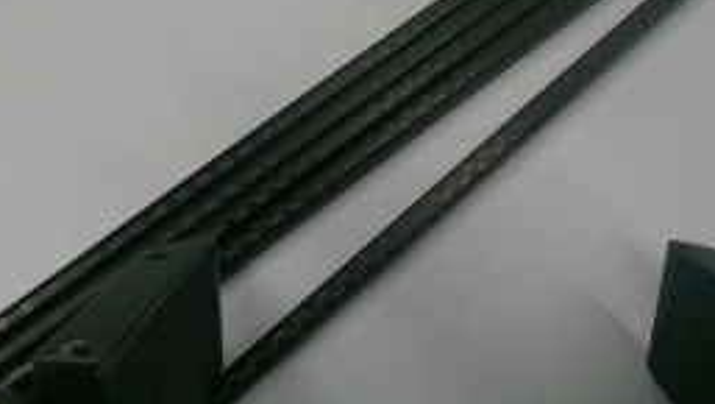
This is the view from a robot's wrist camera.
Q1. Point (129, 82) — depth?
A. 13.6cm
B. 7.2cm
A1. A.

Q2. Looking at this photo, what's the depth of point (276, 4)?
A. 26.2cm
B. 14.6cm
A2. B.

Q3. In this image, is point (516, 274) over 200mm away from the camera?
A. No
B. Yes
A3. A.

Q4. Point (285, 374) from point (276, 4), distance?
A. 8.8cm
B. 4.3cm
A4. A.

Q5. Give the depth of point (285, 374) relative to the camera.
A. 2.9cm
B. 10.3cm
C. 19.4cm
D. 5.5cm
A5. B.

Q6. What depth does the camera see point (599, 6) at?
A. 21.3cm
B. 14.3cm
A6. B.

